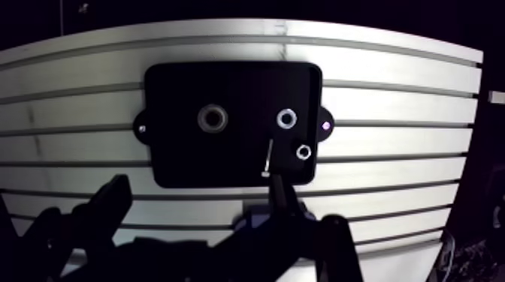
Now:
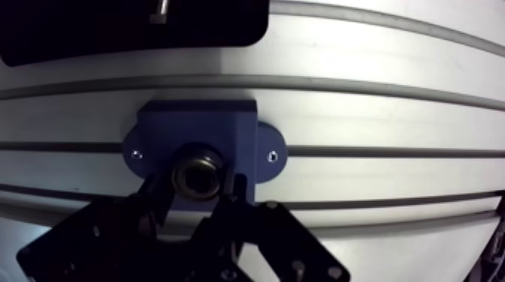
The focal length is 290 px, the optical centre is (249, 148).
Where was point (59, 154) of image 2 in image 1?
[187, 231]
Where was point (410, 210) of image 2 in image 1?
[382, 244]
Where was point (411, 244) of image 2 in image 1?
[384, 262]
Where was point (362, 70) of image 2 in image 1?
[355, 184]
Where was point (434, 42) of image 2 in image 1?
[393, 163]
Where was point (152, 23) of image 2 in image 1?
[260, 173]
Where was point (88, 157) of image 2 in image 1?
[208, 232]
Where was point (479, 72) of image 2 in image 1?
[420, 171]
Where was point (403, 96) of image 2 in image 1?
[376, 191]
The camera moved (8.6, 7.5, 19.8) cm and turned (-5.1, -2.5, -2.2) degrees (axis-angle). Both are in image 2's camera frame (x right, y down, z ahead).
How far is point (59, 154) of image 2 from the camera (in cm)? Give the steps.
Same point in image 1: (187, 231)
Lens distortion: too large to triangulate
Depth ≈ 20.6 cm
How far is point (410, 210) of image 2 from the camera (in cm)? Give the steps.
Same point in image 1: (382, 244)
Lens distortion: too large to triangulate
Depth ≈ 23.5 cm
